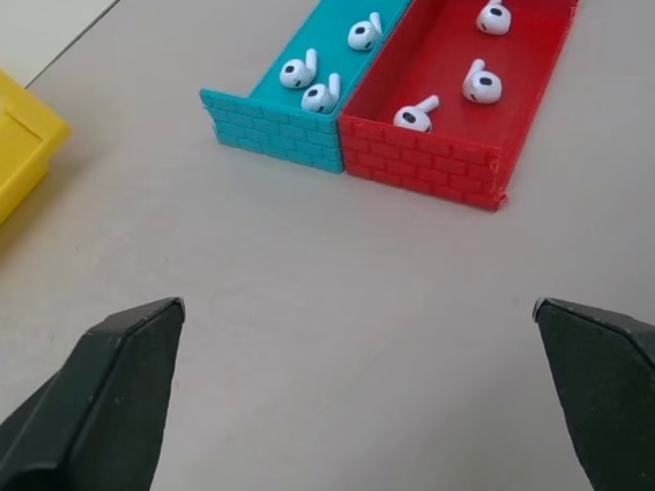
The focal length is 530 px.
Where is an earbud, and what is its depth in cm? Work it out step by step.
Pixel: (481, 85)
Edges: (468, 76), (502, 92)
Size in pixels = sqrt((502 - 468)^2 + (92 - 76)^2) = 38 px
Real size ≈ 1.8 cm
Depth = focal length * real size / size in pixels = 530 * 1.8 / 38 = 25.1 cm
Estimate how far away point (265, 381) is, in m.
0.200
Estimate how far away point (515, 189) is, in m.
0.226
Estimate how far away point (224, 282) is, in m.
0.227
